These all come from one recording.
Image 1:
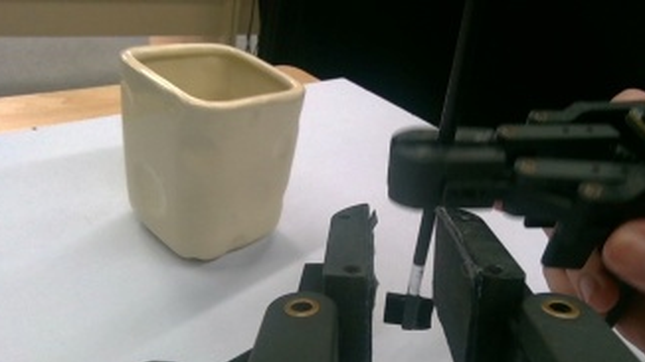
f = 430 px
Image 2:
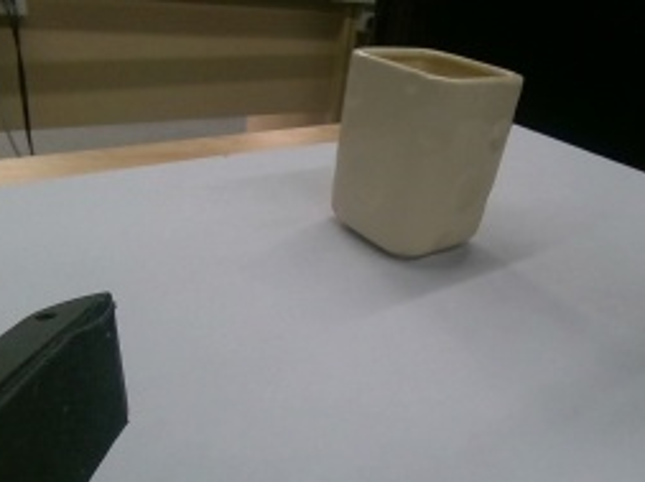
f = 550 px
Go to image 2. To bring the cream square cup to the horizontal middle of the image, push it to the left.
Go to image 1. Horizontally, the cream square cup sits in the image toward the left.
